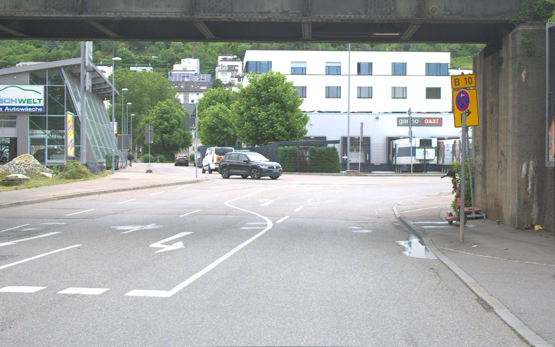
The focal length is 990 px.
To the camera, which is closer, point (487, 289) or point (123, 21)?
point (487, 289)

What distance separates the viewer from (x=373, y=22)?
21.2m

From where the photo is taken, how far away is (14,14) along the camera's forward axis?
850 inches

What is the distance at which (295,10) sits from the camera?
21364 mm

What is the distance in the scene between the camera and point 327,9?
2130 cm

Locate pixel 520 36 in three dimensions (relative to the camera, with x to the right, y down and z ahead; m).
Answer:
(5.18, -2.80, 20.97)

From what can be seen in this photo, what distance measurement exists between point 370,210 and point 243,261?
16.7 m

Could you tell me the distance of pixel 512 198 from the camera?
21.6 metres

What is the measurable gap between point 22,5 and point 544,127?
11.4 metres

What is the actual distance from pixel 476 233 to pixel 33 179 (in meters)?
27.8

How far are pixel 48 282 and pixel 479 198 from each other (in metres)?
15.8

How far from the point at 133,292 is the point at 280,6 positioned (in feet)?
36.8

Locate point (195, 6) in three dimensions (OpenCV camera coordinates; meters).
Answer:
(-1.72, -3.52, 21.40)

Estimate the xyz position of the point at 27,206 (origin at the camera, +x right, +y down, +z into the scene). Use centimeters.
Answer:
(-780, 115, 3108)

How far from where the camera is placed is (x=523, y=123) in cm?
2072

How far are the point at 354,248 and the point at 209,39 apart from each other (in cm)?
927

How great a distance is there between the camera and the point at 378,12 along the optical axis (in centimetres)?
2121

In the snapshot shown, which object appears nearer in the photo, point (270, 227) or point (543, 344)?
point (543, 344)

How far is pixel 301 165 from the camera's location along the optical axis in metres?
69.4

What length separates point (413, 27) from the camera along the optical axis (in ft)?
76.1

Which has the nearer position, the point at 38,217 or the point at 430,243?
the point at 430,243

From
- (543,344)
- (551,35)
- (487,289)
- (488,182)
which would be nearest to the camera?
(543,344)

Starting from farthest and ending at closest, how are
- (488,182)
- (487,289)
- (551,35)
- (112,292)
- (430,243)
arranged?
(488,182) → (551,35) → (430,243) → (487,289) → (112,292)
